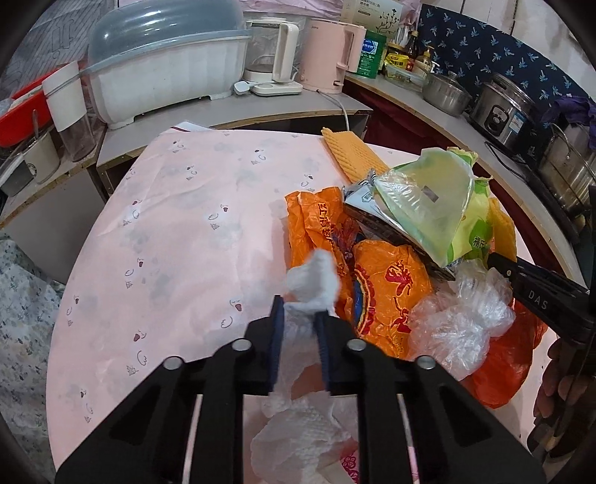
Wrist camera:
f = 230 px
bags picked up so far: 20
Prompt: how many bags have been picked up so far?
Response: 20 bags

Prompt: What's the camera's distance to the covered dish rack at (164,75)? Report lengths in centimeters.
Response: 32.2 cm

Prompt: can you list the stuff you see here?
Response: there's a cloth-covered table, orange and clear plastic bags, a pink kettle, a white bin with a grey-blue lid, metal pots and a black gripper.

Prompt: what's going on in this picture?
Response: a black gripper is reaching over a kitchen table with a pink patterned cloth and a pile of crumpled plastic bags and wrappers on it.

